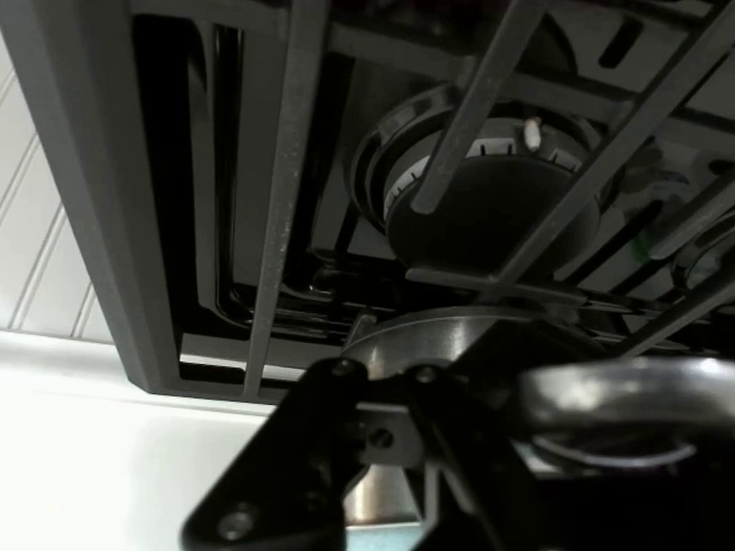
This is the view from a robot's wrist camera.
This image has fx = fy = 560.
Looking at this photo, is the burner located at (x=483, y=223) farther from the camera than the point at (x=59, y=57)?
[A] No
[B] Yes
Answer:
[B] Yes
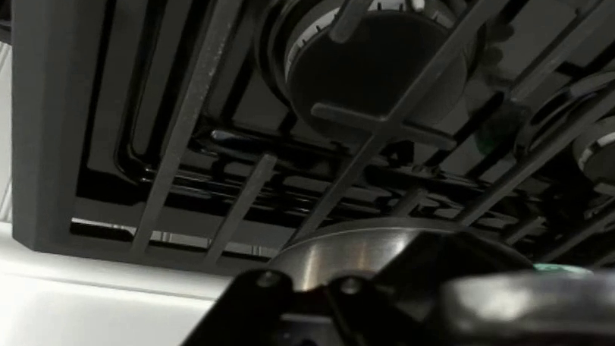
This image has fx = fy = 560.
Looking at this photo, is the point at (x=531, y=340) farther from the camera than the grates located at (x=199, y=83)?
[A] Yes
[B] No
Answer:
[B] No
